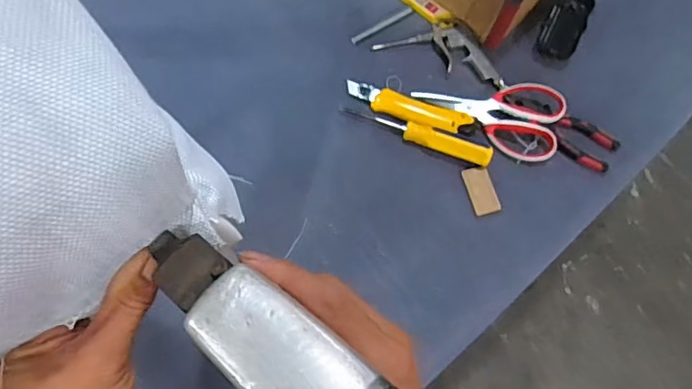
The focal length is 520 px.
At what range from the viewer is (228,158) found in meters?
0.682

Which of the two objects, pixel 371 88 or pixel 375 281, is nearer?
pixel 375 281

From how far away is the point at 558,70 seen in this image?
28.92 inches

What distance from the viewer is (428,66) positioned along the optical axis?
2.411 feet

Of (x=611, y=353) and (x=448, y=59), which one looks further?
(x=611, y=353)

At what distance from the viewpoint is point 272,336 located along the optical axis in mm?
209

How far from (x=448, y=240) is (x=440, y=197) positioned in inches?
2.24

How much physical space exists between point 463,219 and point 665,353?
3.401 ft

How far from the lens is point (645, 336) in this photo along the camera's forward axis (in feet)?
4.517

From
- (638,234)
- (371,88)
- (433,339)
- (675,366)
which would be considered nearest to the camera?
(433,339)

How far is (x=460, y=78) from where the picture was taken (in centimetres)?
73.1

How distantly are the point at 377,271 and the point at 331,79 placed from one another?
26.3 centimetres

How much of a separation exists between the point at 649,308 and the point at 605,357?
0.188 m

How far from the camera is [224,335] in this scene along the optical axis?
211 mm

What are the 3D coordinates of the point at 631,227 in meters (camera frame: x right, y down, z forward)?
(0.826, 0.096, 1.532)

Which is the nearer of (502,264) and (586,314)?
(502,264)

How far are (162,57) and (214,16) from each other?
0.287 ft

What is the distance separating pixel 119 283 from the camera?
9.96 inches

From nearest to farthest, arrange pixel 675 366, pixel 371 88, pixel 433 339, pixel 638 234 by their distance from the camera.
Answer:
pixel 433 339 → pixel 371 88 → pixel 675 366 → pixel 638 234

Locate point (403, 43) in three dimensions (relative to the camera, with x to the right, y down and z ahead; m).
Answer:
(0.080, -0.212, 0.744)

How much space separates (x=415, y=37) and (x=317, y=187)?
0.261m

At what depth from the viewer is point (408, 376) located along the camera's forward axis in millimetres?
248

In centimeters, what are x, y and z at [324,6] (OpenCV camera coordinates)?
(-3.1, -26.5, 74.8)
